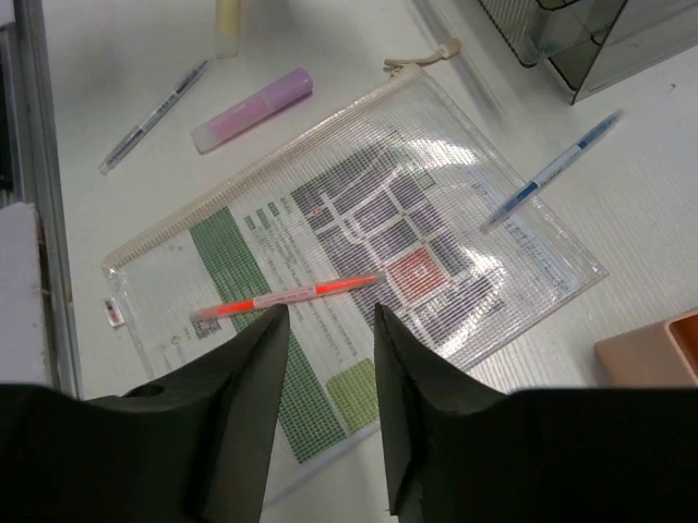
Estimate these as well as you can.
In the camera image, is it false that the orange highlighter seen at 307,293 isn't on the blue pen seen at 594,135's right? no
Which is horizontally closer to the image's right edge, the orange highlighter seen at 307,293 or the blue pen seen at 594,135? the blue pen
Treating the image as a 2D array with row 0 at the bottom, is the orange highlighter seen at 307,293 in a higher-numbered row than the blue pen seen at 594,135? no
